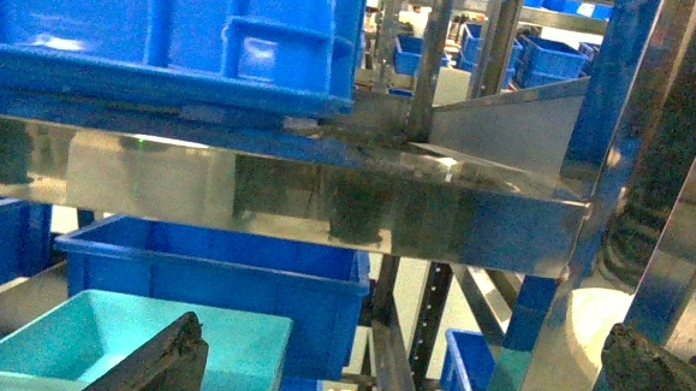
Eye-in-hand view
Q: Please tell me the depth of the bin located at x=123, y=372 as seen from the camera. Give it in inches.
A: Close to 3.1 in.
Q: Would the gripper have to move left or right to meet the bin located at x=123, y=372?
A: That's left.
